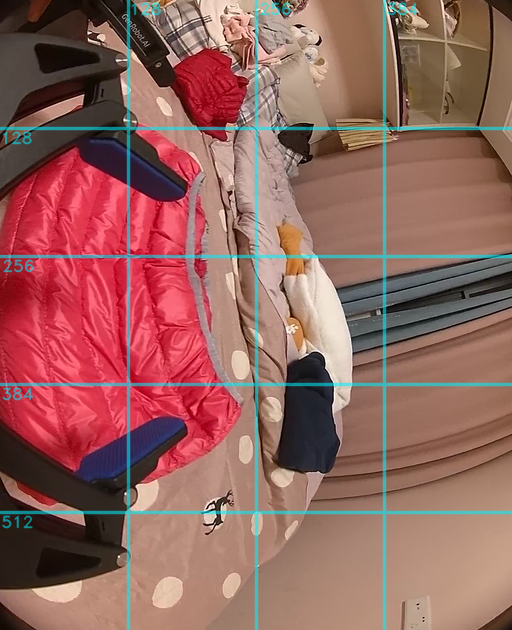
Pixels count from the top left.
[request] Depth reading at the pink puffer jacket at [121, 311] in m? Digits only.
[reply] 0.198
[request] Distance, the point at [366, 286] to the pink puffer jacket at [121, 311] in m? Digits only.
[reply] 1.372
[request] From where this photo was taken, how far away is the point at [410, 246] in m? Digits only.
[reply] 1.289
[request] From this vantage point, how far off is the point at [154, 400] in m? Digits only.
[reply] 0.206
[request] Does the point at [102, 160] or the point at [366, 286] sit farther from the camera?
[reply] point at [366, 286]
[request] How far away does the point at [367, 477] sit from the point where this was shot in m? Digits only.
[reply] 1.161
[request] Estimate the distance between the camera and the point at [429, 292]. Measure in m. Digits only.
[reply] 1.201
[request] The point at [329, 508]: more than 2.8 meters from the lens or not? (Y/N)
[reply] N
